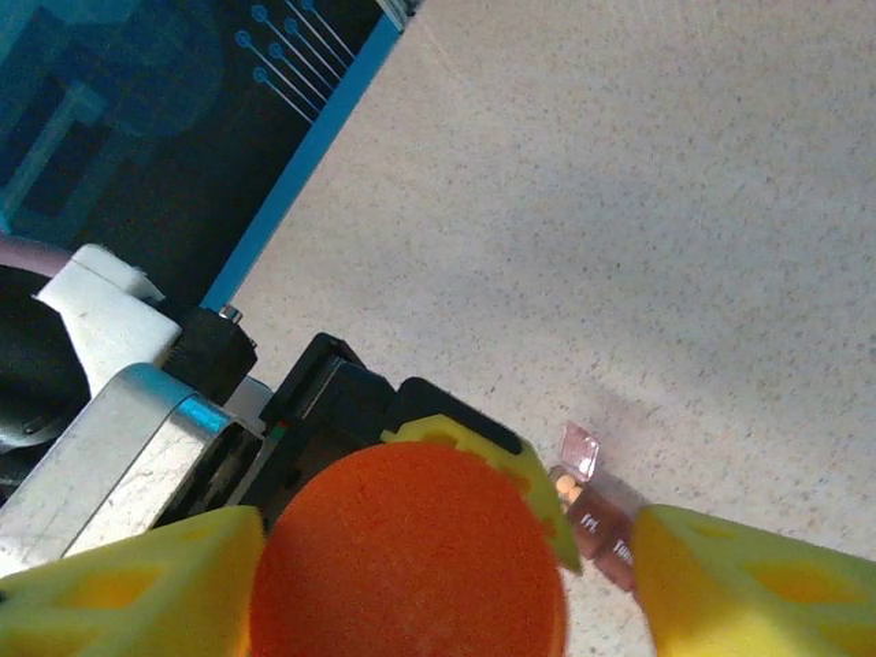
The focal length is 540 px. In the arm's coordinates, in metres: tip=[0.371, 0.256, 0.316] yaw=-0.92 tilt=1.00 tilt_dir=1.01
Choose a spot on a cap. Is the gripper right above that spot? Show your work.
Cap: pixel (411, 561)
Spot straight below the gripper: (447, 533)
Error right in the image ≈ -0.001 m
Error up in the image ≈ -0.004 m
Image right, in the arm's axes = (cos(yaw), sin(yaw)) = (cos(-0.92), sin(-0.92)) = (0.606, -0.796)
Image up, in the arm's axes = (-sin(yaw), cos(yaw)) = (0.796, 0.606)
Move = error right × image right + error up × image up = -0.001 × (0.606, -0.796) + (-0.004) × (0.796, 0.606) = (-0.004, -0.002) m
Target = tip + move = (0.371, 0.256) + (-0.004, -0.002) = (0.367, 0.254) m
Length of the move = √((-0.004)² + (-0.002)²) = 0.004 m
Lined up (within 0.02 m)? 0.004 < 0.02, so yes
